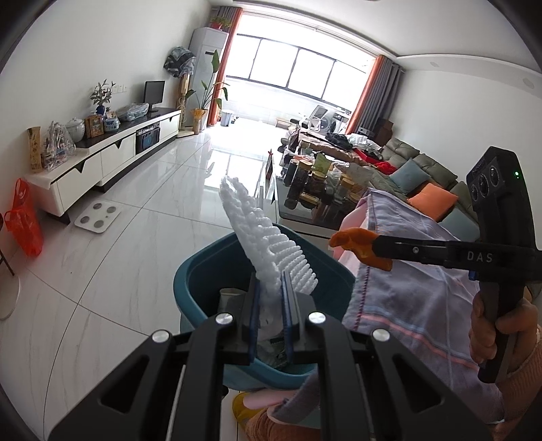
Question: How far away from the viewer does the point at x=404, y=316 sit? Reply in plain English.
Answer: In this image, the depth of the point at x=404, y=316 is roughly 0.16 metres.

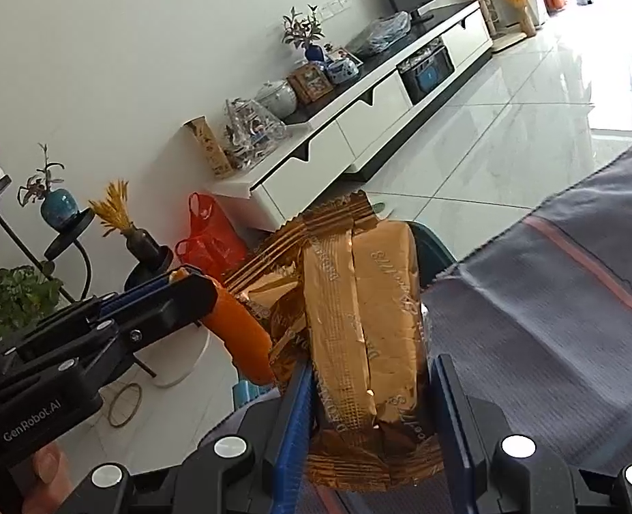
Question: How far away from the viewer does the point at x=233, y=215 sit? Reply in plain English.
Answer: In this image, the depth of the point at x=233, y=215 is roughly 1.78 metres.

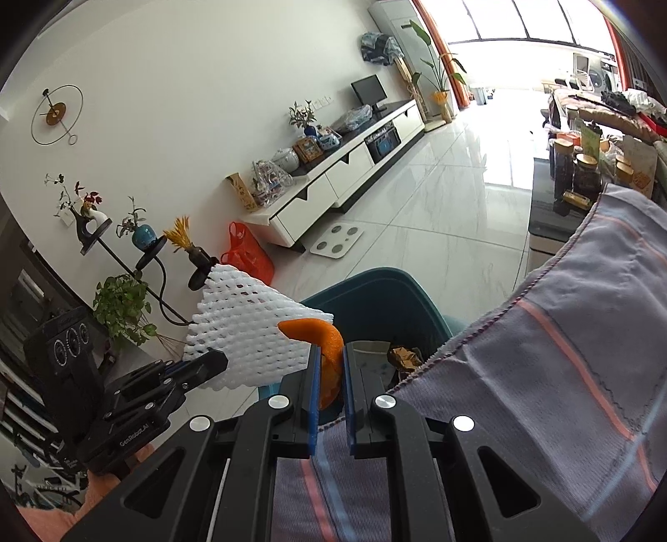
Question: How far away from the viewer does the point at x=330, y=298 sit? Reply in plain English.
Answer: In this image, the depth of the point at x=330, y=298 is roughly 0.30 metres.

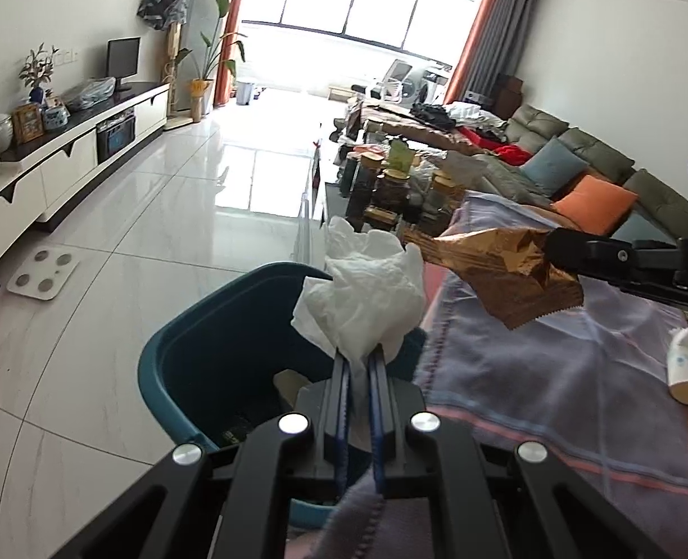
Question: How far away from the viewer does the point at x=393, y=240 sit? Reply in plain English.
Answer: In this image, the depth of the point at x=393, y=240 is roughly 0.15 metres.

